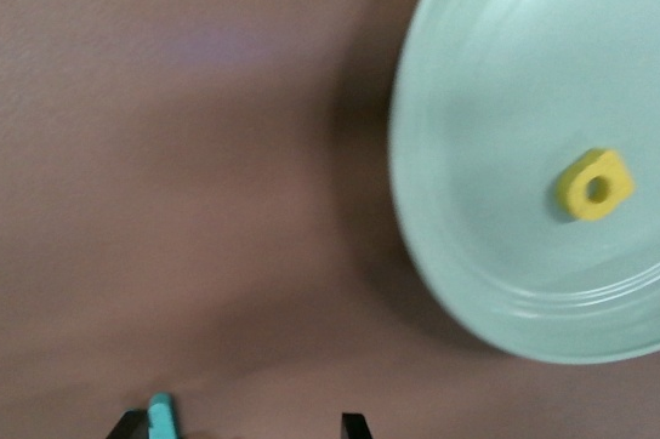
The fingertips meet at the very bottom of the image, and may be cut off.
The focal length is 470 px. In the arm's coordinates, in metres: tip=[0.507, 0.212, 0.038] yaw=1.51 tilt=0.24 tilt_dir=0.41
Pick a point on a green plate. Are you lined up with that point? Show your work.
Green plate: at (530, 68)
Where the gripper would land: (240, 365)
Error right in the picture ≈ 0.111 m
Error up in the picture ≈ 0.122 m
Picture right, in the arm's axes = (cos(yaw), sin(yaw)) = (cos(1.51), sin(1.51)) = (0.061, 0.998)
Picture up, in the arm's axes = (-sin(yaw), cos(yaw)) = (-0.998, 0.061)
Move = error right × picture right + error up × picture up = 0.111 × (0.061, 0.998) + 0.122 × (-0.998, 0.061) = (-0.115, 0.118) m
Target = tip + move = (0.507, 0.212) + (-0.115, 0.118) = (0.392, 0.330) m
Length of the move = √((-0.115)² + 0.118²) = 0.165 m
Lined up (within 0.02 m)? 0.165 ≥ 0.02, so no
